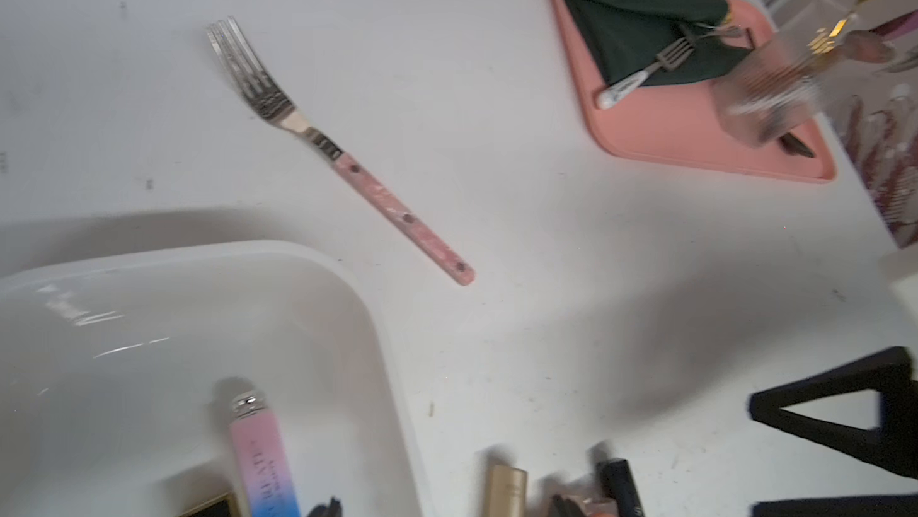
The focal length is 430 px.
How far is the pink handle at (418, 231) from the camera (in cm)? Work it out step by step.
True span ~ 11.5 cm
Edge pixels: (337, 158), (471, 280)
Apparent span = sqrt((471 - 337)**2 + (280 - 158)**2) = 181 px
Distance = focal length * true span / apparent span = 430 * 11.5 / 181 = 27.3 cm
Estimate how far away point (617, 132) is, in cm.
40.1
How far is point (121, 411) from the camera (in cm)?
19.6
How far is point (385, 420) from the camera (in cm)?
19.4
